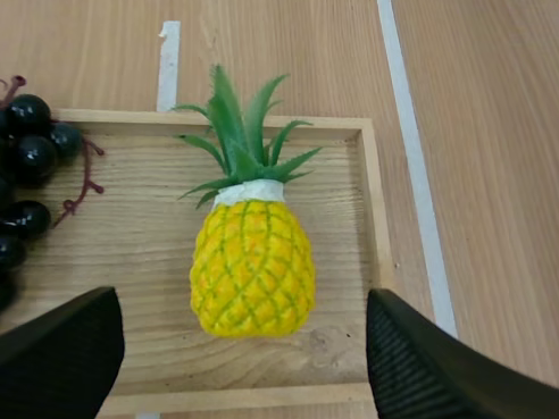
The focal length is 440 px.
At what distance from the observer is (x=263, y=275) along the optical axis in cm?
18.8

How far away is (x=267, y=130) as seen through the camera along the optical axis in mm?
266

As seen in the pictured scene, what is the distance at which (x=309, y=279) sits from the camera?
204mm

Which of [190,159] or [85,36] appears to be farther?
[85,36]

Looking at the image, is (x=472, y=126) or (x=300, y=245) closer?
(x=300, y=245)

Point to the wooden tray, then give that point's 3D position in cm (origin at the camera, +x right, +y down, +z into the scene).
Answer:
(144,251), at (-7.3, 2.3, 24.5)

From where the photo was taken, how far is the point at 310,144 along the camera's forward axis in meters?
0.28

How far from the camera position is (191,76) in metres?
0.30

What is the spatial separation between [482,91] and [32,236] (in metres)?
0.30

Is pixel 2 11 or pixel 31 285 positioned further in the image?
pixel 2 11

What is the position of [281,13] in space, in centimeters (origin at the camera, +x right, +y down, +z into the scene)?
(0.1, -14.8, 32.3)

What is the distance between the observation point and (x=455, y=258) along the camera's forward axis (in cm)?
26.8

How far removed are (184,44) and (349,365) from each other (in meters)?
0.23

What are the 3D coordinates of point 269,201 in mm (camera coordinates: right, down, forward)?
(-4, -4, 210)

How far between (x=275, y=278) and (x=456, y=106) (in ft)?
0.67

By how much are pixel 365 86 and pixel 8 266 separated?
23.9cm

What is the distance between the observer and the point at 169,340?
0.23m

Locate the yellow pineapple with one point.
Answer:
(250, 265)

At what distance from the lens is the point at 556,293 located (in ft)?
0.87
